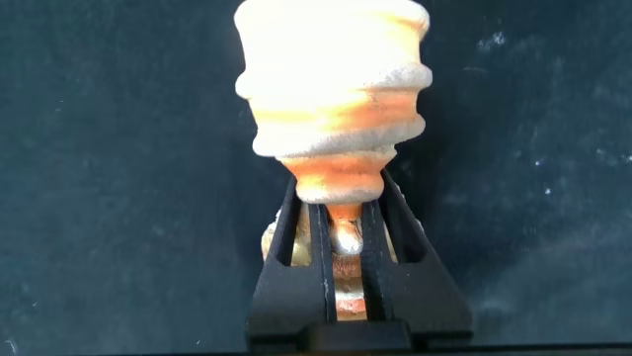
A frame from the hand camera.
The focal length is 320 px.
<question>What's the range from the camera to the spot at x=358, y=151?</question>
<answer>8.5 centimeters</answer>
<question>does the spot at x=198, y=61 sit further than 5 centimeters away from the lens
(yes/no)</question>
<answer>yes</answer>
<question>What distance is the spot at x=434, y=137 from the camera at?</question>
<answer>12.4 centimeters</answer>
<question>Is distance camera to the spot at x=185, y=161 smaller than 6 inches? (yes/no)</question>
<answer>yes</answer>
